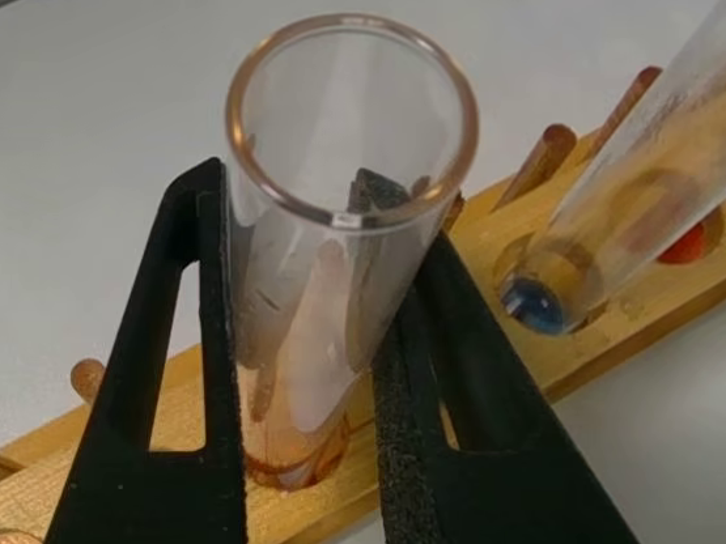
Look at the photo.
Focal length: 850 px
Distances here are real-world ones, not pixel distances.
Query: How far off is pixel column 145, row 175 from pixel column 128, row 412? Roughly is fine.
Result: Estimated: 20 centimetres.
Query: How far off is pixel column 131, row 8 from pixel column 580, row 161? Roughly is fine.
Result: Estimated: 18 centimetres.
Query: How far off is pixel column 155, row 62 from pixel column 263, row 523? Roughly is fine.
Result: Estimated: 20 centimetres.
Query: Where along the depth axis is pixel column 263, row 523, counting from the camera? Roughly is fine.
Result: Close to 15 centimetres.
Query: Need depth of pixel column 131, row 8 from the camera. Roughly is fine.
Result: 30 centimetres.
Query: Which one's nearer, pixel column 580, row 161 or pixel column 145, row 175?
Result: Pixel column 580, row 161, by the look of it.
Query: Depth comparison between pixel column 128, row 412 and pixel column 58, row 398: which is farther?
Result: I'd go with pixel column 58, row 398.
